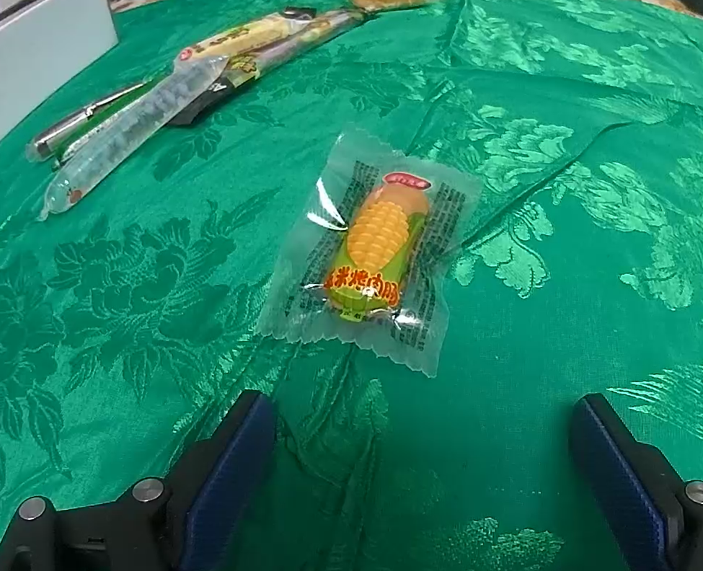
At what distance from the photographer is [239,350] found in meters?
0.135

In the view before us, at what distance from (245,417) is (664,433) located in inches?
4.43

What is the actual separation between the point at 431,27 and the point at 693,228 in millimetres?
252

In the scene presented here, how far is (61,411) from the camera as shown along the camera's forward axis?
12.7 centimetres

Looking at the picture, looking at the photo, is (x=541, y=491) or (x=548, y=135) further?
(x=548, y=135)

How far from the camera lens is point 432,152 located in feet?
0.621

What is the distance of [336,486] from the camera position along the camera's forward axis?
0.346 ft

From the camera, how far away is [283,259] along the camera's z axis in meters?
0.158

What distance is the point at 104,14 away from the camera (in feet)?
1.269

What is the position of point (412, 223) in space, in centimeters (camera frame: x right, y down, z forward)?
(1.9, -2.0, 13.9)

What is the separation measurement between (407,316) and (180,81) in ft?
0.668

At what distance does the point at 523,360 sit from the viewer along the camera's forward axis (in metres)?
0.121

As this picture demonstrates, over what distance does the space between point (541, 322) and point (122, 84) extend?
370 mm

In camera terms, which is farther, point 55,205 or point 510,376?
point 55,205

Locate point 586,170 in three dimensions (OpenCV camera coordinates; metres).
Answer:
(0.102, -0.051, 0.172)

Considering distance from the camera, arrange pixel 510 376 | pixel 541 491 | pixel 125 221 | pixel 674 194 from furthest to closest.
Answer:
pixel 125 221 → pixel 674 194 → pixel 510 376 → pixel 541 491

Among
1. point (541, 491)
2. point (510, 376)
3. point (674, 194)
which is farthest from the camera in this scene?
point (674, 194)

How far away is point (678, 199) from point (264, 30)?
0.881 feet

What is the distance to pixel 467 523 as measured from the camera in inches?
3.74

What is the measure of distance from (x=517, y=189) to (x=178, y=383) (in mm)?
144

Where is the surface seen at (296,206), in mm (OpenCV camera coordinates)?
(-22, -31, 176)

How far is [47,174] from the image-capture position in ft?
0.781

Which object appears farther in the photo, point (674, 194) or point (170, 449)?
point (674, 194)
